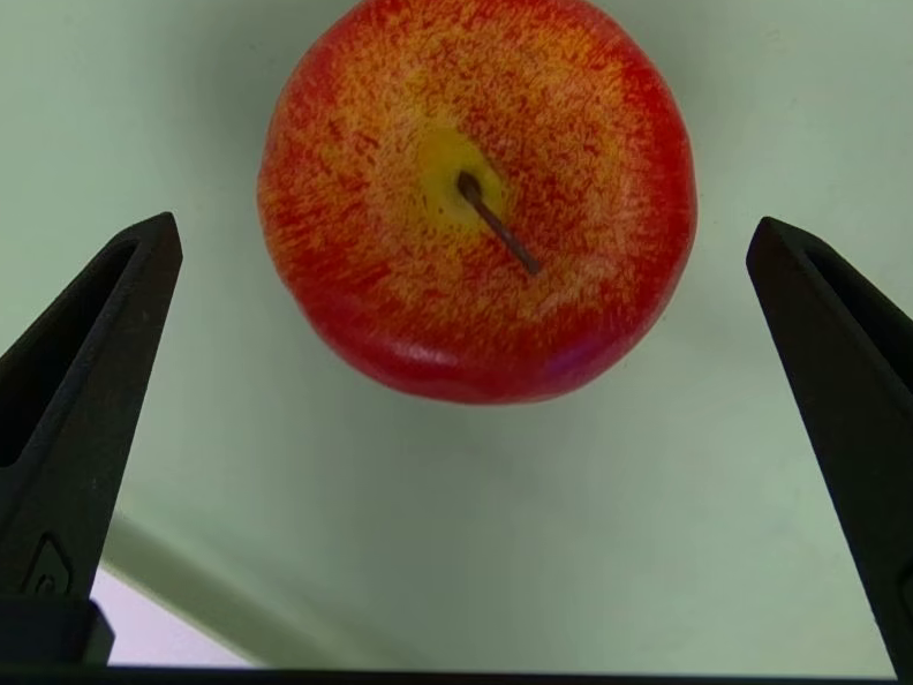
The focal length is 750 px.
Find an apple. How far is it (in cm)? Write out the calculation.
Location: (480, 198)
Edge pixels: (338, 21), (618, 358)
Span in the image = √((618 − 338)² + (358 − 21)²) = 438 px
Physical span ≈ 7.2 cm
Depth = focal length × physical span / span in the image = 750 × 7.2 / 438 = 12.3 cm
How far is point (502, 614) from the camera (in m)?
0.206
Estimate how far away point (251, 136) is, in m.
0.186
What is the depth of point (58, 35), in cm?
18.5
